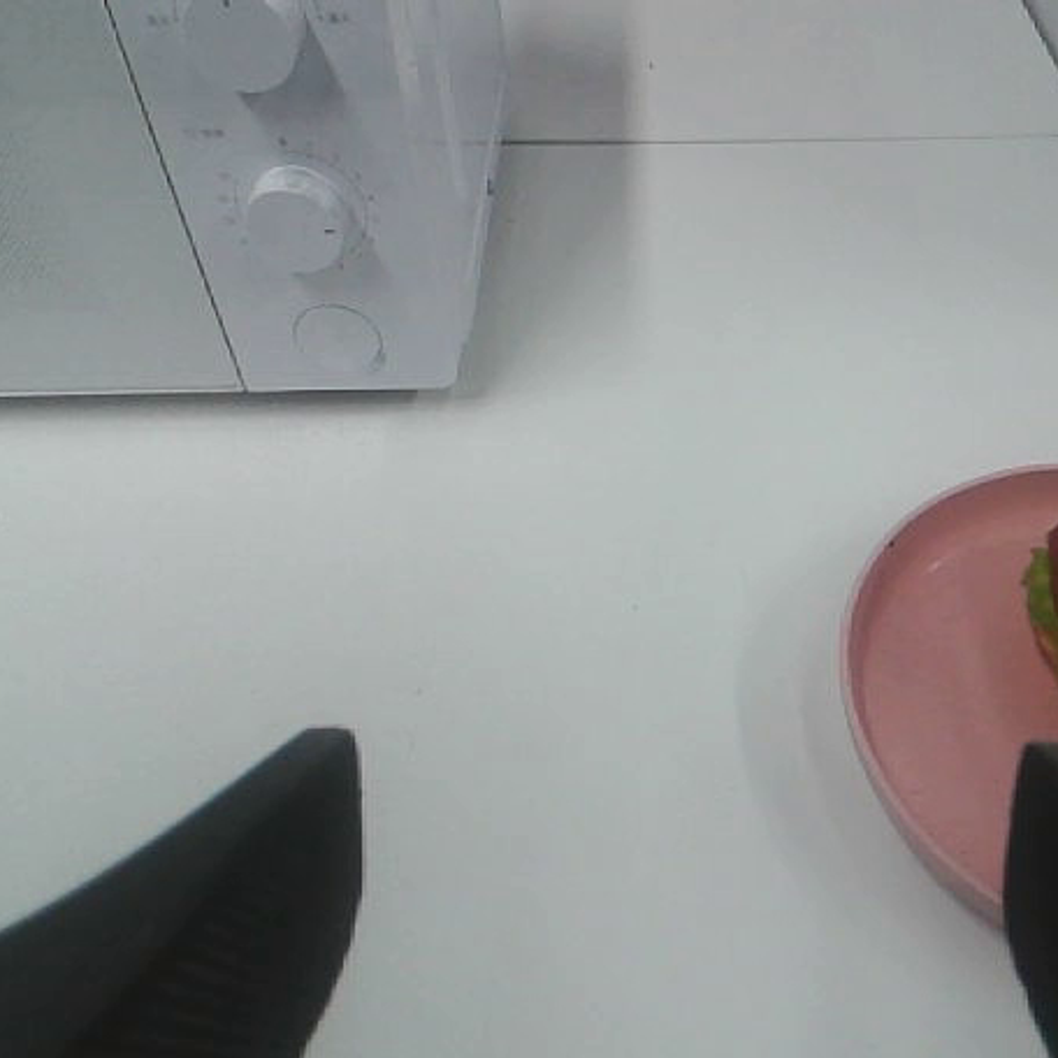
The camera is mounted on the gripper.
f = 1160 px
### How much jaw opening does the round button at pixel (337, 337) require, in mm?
Around 35 mm, I'd say.

